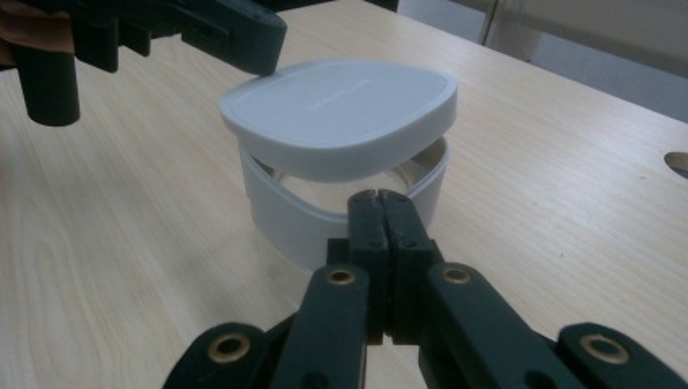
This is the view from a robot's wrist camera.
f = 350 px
<question>Between pixel (211, 310) and pixel (242, 18), which is at greater depth?
a: pixel (242, 18) b: pixel (211, 310)</question>
<answer>b: pixel (211, 310)</answer>
<question>Between pixel (500, 65) and pixel (206, 274), which is at greater depth?
a: pixel (500, 65) b: pixel (206, 274)</question>
<answer>a: pixel (500, 65)</answer>
<question>Between pixel (323, 282) and pixel (604, 279), which is at greater depth?
a: pixel (323, 282) b: pixel (604, 279)</question>
<answer>b: pixel (604, 279)</answer>
